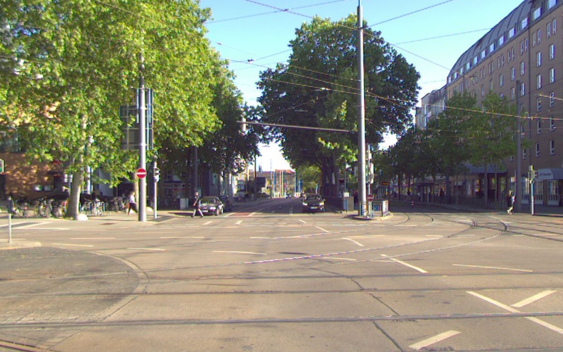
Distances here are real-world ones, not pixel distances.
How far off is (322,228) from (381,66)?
4218 centimetres

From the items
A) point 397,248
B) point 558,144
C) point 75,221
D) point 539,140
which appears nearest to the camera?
point 397,248

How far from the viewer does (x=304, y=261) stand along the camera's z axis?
30.3ft

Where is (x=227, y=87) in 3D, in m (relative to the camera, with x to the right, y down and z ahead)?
(-6.33, -10.04, 61.62)

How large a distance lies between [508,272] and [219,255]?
16.7 feet

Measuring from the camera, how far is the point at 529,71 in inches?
2623

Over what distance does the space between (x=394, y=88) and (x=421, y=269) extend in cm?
5487

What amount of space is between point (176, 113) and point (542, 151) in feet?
148

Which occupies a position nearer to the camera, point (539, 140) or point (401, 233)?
point (401, 233)

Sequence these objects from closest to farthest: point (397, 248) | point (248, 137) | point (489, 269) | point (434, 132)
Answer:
point (489, 269) < point (397, 248) < point (434, 132) < point (248, 137)

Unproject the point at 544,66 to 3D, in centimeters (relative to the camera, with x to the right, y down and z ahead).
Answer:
(3212, -1291, 6239)

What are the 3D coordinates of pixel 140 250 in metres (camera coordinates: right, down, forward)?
(-2.81, 1.44, 10.45)

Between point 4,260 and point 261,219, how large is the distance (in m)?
10.2

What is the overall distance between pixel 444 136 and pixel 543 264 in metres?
49.0

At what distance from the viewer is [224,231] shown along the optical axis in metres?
14.2

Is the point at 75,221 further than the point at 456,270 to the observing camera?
Yes

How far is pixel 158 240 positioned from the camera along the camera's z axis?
39.6 ft

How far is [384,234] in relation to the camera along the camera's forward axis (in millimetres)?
13466

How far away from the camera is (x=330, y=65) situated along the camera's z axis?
51678 mm

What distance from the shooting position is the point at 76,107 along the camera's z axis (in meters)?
32.5

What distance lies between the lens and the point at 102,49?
30.9m

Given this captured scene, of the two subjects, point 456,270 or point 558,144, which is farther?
point 558,144

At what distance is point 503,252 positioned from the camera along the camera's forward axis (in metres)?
10.4
